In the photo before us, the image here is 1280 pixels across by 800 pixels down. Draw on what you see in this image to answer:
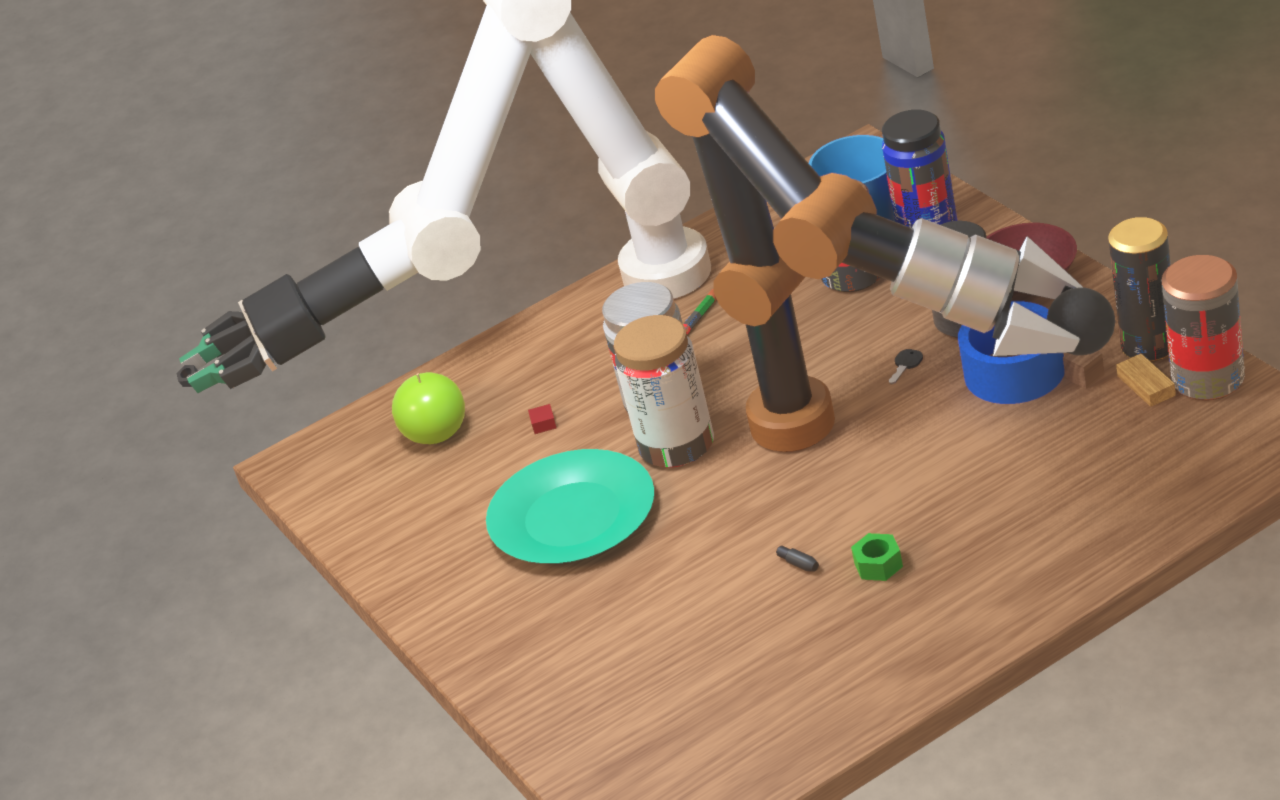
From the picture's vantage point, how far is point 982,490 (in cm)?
237.0

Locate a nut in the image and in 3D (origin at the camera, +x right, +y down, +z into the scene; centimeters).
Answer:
[876,549], at (20.8, 13.2, 232.5)

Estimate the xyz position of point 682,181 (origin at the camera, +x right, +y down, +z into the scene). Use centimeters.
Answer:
(4.2, -21.8, 262.9)

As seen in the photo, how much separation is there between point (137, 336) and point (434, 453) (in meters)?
2.045

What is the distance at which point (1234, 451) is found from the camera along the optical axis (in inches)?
92.25

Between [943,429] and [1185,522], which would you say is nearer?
[1185,522]

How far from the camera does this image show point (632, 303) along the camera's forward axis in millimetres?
2497

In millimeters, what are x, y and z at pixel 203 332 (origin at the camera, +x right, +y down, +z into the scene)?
(-430, -66, 2596)

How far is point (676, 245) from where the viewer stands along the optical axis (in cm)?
268.4

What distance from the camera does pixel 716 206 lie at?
2.331 m

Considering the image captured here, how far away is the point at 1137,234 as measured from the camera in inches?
94.40

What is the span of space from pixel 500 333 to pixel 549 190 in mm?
1916

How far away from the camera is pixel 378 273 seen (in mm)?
2560

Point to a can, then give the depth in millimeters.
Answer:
(1203, 327), 2349 millimeters

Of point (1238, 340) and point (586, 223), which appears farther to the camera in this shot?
point (586, 223)

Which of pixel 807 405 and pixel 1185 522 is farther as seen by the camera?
pixel 807 405

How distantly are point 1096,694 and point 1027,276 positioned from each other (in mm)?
1301

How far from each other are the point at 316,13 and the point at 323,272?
2823 millimetres

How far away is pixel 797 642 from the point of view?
89.16 inches
